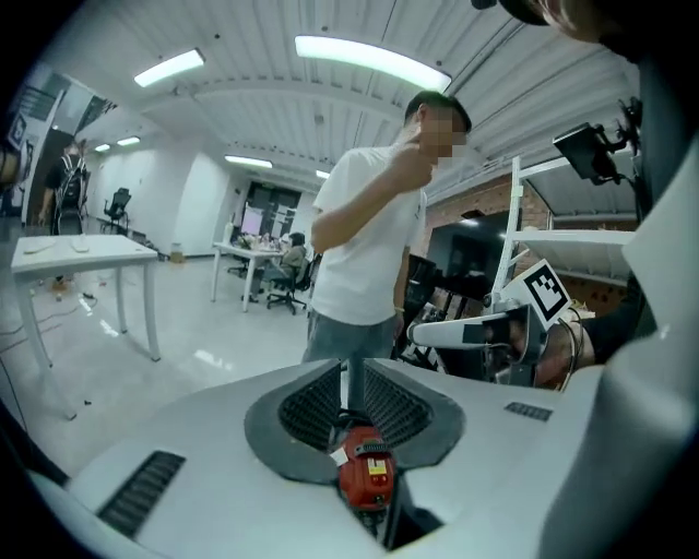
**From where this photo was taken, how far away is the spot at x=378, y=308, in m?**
about 0.614 meters

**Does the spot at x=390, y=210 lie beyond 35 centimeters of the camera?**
yes

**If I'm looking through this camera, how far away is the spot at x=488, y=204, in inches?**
about 62.1 inches

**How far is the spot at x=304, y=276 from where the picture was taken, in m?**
about 2.384 meters

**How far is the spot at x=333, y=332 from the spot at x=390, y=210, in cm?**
about 47.3 centimeters

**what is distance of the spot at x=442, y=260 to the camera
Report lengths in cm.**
about 166.8 centimeters

